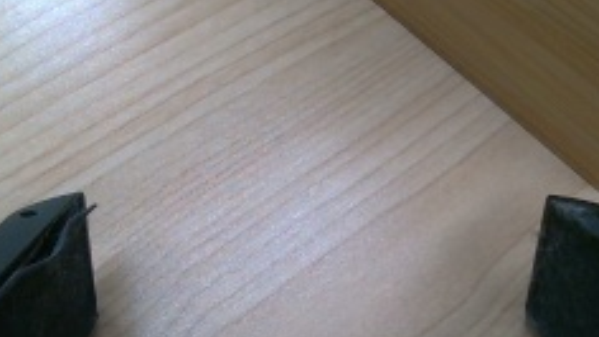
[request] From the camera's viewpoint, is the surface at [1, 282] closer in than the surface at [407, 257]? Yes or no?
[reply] Yes
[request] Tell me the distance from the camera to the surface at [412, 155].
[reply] About 4.7 in
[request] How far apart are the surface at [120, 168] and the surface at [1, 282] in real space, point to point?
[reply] About 2.1 in
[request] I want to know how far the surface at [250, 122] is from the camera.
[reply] About 4.8 in
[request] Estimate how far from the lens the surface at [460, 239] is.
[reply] About 4.3 in
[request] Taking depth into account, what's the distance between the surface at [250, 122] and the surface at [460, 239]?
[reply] About 2.0 in
